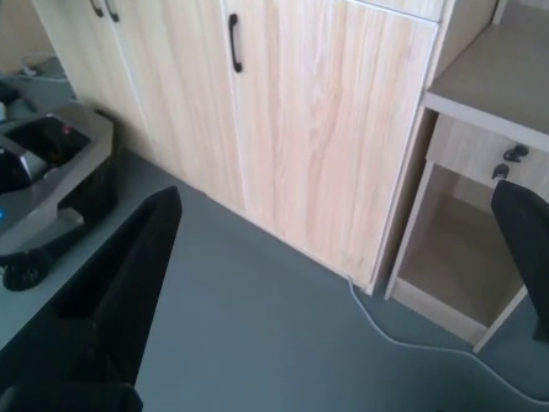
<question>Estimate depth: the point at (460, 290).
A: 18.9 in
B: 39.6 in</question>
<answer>B</answer>
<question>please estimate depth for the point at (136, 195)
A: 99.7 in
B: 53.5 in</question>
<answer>B</answer>
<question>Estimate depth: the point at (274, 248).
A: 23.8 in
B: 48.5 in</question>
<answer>B</answer>
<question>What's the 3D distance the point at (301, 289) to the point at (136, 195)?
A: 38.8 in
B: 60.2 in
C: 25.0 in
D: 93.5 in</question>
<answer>C</answer>
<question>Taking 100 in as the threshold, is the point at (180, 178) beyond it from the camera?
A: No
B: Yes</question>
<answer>A</answer>
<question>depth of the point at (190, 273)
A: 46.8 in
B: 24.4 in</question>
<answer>A</answer>
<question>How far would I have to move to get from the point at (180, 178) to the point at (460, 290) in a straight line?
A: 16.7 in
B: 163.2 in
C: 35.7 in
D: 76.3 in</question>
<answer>C</answer>
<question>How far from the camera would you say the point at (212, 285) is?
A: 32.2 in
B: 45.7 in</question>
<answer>B</answer>
